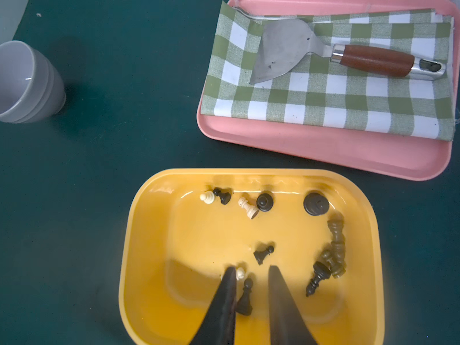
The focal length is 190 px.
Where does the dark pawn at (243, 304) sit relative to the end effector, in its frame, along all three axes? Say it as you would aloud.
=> Zero inches left, five inches down, three inches forward
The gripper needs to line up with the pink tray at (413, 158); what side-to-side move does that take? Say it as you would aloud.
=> Seven inches right
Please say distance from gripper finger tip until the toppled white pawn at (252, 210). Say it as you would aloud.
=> Six inches
